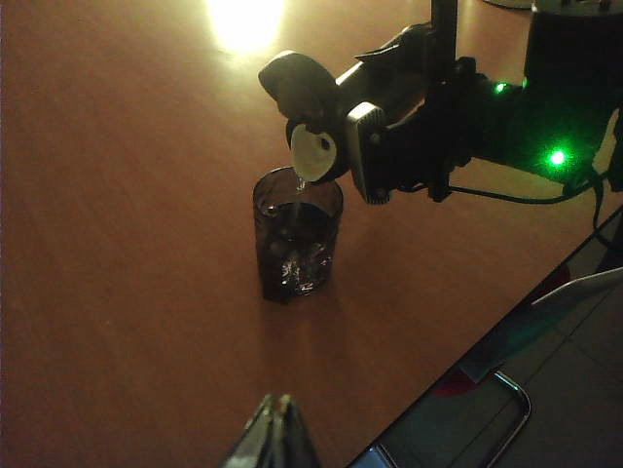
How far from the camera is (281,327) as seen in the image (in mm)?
404

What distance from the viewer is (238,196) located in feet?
1.703

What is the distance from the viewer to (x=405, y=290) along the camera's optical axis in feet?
1.451

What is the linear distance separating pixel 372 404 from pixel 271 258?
14.7 centimetres

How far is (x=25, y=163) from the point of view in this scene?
20.89 inches

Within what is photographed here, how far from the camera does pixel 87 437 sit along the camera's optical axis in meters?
0.329

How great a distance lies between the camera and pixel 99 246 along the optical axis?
17.84 inches

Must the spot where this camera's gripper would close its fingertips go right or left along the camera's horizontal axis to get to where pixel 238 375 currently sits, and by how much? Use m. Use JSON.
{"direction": "left", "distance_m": 0.058}

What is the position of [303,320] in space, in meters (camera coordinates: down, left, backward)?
(0.079, 0.015, -0.410)

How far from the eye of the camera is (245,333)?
39.7cm

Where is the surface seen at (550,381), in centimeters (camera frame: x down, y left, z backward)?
(43.5, -68.6, -132.1)

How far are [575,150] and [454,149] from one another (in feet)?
0.274

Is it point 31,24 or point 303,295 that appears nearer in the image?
point 303,295

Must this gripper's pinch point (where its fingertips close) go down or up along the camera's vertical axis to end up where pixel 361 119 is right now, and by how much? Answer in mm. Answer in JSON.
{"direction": "up", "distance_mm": 120}

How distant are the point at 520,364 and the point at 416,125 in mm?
1250

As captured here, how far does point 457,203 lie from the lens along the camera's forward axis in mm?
538

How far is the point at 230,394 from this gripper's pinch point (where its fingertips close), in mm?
286

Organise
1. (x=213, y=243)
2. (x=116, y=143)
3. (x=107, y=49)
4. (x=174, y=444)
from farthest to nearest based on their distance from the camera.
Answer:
(x=107, y=49)
(x=116, y=143)
(x=213, y=243)
(x=174, y=444)

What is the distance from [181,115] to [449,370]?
18.90 inches

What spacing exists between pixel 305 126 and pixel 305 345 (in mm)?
189

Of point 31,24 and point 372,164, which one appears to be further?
point 31,24

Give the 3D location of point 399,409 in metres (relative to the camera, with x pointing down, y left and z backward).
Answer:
(0.142, -0.065, -0.360)

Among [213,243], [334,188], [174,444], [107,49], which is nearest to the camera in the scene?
[174,444]

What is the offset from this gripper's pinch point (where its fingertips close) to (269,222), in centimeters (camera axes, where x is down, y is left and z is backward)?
(-4.8, 3.2, -26.3)

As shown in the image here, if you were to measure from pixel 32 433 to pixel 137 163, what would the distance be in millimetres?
320

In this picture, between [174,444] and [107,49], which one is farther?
[107,49]

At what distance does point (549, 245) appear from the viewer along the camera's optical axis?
500mm
